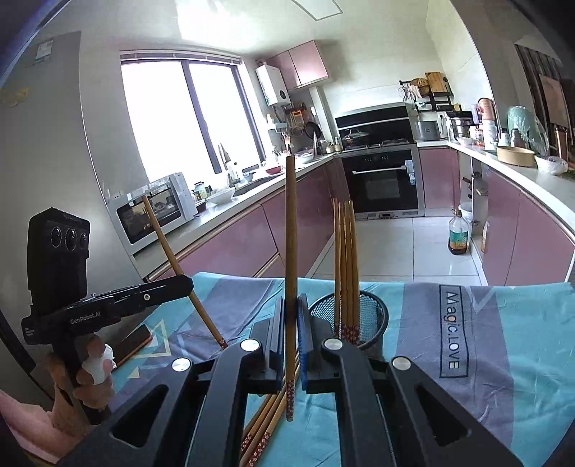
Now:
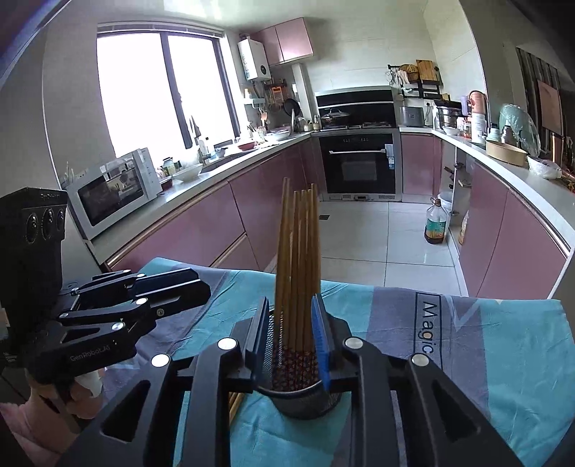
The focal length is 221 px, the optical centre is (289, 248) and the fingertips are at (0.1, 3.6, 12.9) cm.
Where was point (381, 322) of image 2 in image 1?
[411, 310]
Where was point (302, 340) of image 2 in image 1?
[351, 319]
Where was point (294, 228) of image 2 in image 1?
[341, 233]
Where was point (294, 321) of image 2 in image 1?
[345, 306]
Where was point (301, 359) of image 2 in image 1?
[351, 333]
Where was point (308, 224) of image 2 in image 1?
[350, 232]
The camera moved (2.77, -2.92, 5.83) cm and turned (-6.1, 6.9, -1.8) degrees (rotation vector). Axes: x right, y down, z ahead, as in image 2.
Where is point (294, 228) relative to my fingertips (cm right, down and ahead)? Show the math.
Same point in image 1: (341, 233)
Lens distortion: too large to triangulate
Depth by eye ≈ 18.9 cm
Right of the camera = (x − centre x) × depth ÷ focal length = (294 − 289) × 18.9 ÷ 221 = 0.4 cm
Down from the camera = (y − centre y) × depth ÷ focal length = (228 − 248) × 18.9 ÷ 221 = -1.7 cm
Offset = (right, down, depth) − fingertips = (0.4, -1.7, 18.9) − (0.1, 3.6, 12.9) = (0.3, -5.3, 6.0) cm
Would the fingertips close on that exact spot? no
